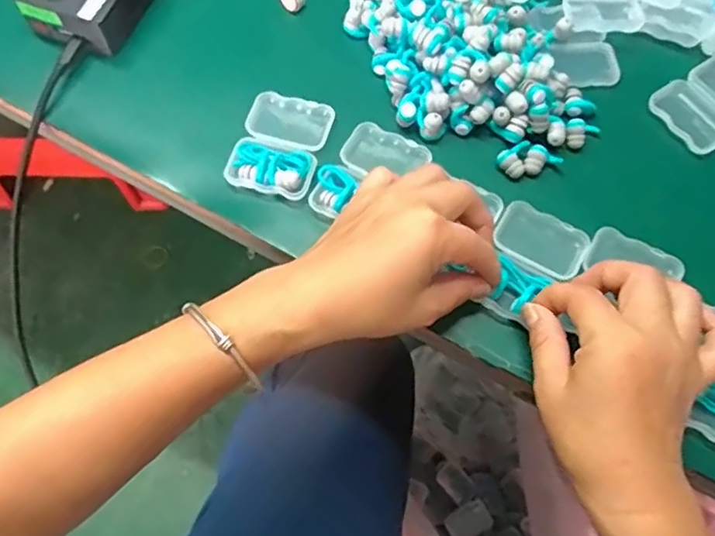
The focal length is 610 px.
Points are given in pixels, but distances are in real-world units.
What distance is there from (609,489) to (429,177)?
0.181 metres

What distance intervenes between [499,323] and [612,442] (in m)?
0.106

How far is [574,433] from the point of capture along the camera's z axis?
0.288 m

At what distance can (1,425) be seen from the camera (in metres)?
0.280

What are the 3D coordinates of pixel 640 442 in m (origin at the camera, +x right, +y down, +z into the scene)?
(0.130, 0.080, 0.280)

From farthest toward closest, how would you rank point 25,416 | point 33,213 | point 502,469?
1. point 33,213
2. point 502,469
3. point 25,416

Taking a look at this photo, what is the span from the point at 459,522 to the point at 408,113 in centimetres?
56.5

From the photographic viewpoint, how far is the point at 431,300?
316 mm

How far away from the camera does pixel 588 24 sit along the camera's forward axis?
0.449 metres

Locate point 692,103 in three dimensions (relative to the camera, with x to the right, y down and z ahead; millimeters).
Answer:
(237, -117, 433)

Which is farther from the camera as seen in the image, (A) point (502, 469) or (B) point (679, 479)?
(A) point (502, 469)

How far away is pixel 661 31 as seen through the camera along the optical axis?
1.476 feet

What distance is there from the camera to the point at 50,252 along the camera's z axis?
119.6cm

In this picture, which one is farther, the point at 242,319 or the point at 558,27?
the point at 558,27

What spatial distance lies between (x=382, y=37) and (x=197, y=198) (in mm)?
176

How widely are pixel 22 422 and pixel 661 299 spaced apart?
0.314 meters

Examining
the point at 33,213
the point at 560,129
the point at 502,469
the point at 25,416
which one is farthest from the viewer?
the point at 33,213

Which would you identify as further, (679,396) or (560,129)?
(560,129)

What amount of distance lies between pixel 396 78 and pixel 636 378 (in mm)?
248

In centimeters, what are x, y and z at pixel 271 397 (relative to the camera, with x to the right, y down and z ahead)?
(-7.9, 11.9, 56.1)

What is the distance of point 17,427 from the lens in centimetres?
27.9

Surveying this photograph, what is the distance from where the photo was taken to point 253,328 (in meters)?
0.294

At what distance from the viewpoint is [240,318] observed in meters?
0.299
